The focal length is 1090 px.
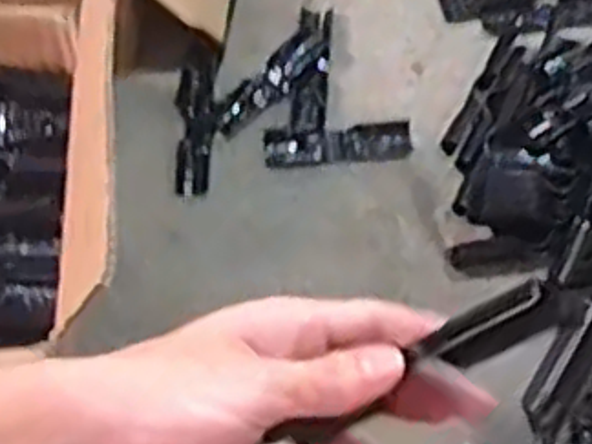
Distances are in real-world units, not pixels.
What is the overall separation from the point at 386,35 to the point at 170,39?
0.202 meters

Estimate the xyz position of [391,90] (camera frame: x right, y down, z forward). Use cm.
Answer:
(8.6, -12.0, 100.5)

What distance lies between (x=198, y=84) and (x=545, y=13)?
33.1cm

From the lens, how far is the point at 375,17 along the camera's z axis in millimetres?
1032

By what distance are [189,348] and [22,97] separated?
0.521m

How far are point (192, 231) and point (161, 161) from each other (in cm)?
6.8

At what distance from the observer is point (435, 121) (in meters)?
0.991

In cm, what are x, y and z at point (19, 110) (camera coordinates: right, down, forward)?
(-23.0, -9.2, 88.3)

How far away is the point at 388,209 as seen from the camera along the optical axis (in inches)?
37.96

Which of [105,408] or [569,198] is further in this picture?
[569,198]

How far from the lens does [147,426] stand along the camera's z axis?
41.0 centimetres

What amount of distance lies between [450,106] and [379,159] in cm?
8.1

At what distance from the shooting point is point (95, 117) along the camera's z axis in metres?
0.704

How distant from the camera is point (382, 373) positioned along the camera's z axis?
439 millimetres

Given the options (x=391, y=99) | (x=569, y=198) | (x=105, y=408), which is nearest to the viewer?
(x=105, y=408)

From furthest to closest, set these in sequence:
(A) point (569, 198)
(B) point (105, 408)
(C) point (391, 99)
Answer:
(C) point (391, 99), (A) point (569, 198), (B) point (105, 408)

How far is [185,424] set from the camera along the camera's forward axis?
0.409 m

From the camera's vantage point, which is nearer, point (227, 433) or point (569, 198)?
point (227, 433)

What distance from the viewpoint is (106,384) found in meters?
0.417

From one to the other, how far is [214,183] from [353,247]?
13.2 centimetres

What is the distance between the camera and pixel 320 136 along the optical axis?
0.979m

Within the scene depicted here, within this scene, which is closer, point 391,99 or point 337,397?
point 337,397

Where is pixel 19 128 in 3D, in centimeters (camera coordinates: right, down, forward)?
(-22.9, -7.6, 87.8)
